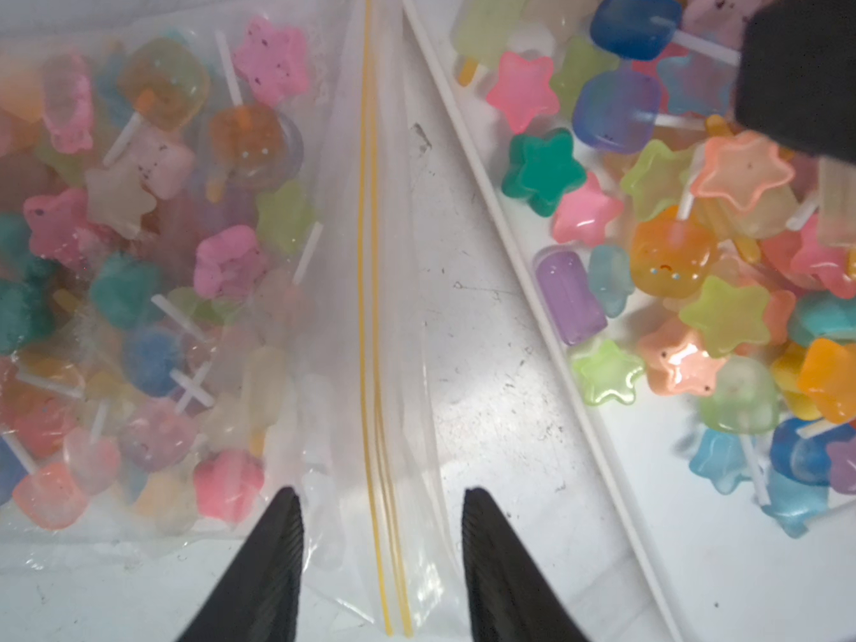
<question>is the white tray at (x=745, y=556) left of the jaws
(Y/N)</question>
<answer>N</answer>
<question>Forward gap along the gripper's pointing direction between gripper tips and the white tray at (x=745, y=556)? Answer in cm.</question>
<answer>approximately 2.7 cm</answer>
